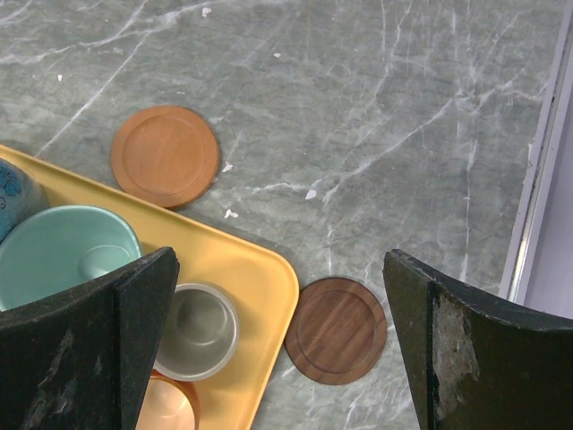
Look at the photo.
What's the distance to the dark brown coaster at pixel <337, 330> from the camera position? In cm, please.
30.3 cm.
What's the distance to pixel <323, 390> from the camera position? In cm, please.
30.0 cm.
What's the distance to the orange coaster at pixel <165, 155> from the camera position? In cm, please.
30.1 cm.
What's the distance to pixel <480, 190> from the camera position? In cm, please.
33.2 cm.
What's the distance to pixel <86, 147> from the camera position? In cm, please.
30.0 cm.
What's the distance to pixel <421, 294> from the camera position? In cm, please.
10.6 cm.
